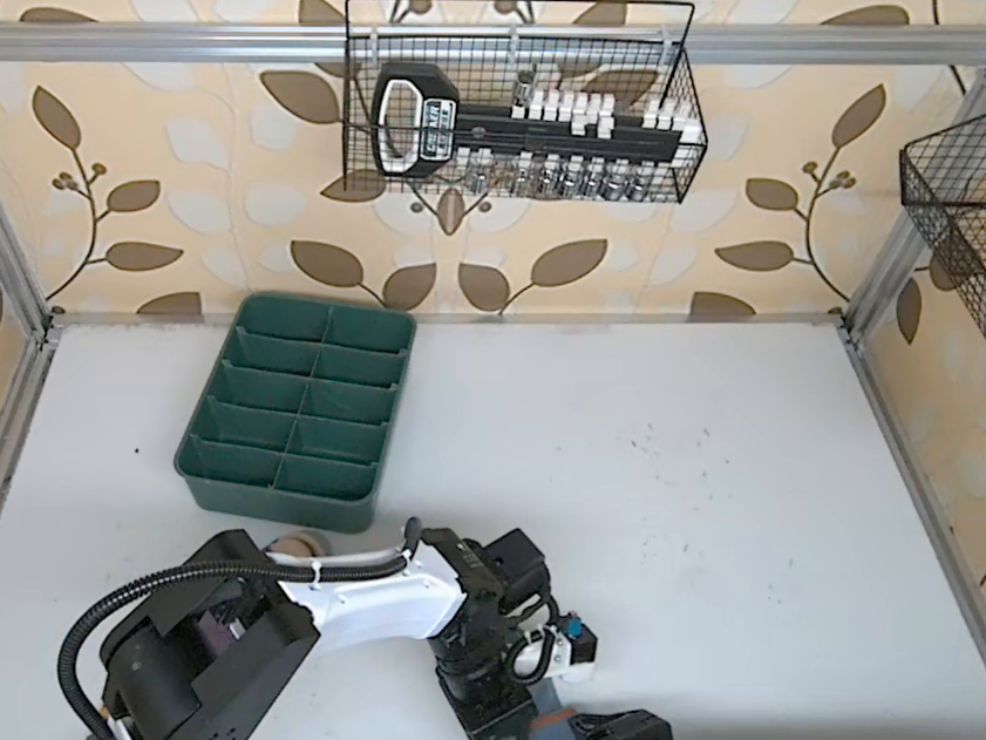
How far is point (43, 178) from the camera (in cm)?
108.2
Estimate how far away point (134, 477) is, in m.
1.079
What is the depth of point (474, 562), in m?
0.699
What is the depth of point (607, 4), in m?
0.913
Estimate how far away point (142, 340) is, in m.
1.218
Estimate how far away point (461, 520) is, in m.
1.067
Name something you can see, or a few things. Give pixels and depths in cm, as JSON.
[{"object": "black socket set holder", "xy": [543, 141], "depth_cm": 84.7}]
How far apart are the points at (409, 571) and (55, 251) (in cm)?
80.1
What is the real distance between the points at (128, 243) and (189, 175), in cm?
13.8
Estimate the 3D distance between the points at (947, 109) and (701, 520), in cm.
55.6
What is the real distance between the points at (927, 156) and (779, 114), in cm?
18.9
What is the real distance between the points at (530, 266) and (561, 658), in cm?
58.4
